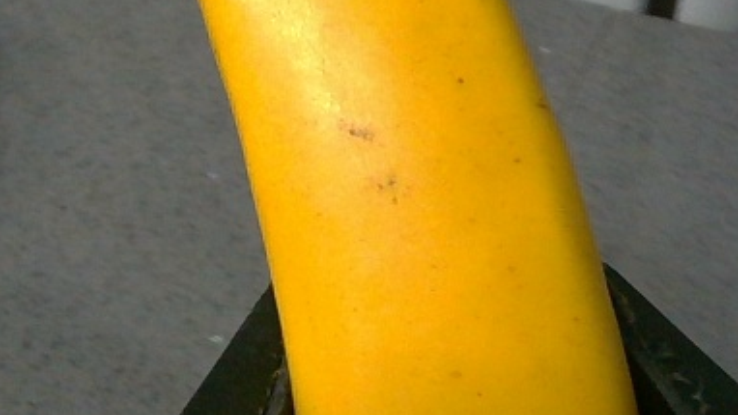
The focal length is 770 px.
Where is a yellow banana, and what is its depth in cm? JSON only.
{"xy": [462, 390], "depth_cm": 6.5}
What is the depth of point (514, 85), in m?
0.074
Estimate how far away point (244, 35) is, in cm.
7.8
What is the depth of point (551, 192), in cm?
7.2
